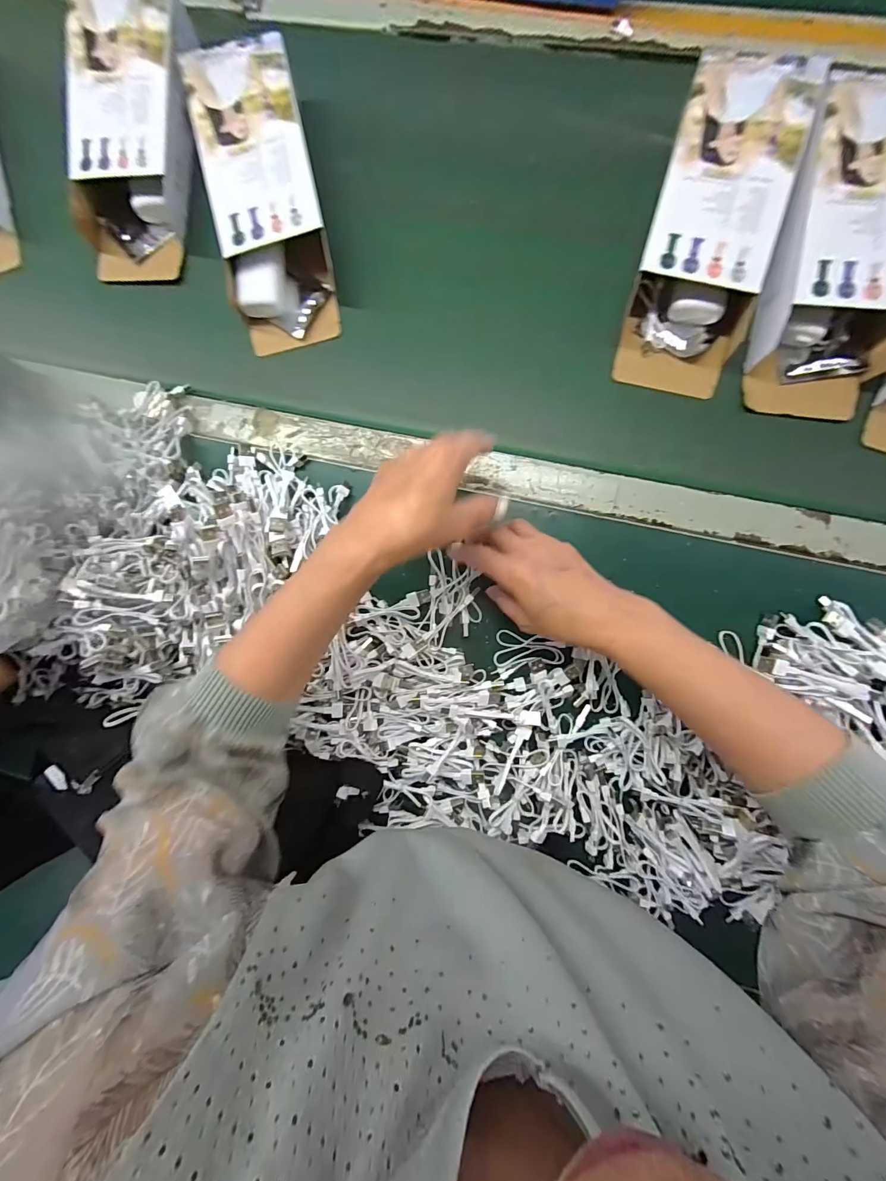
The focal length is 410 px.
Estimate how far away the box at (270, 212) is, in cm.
40.1
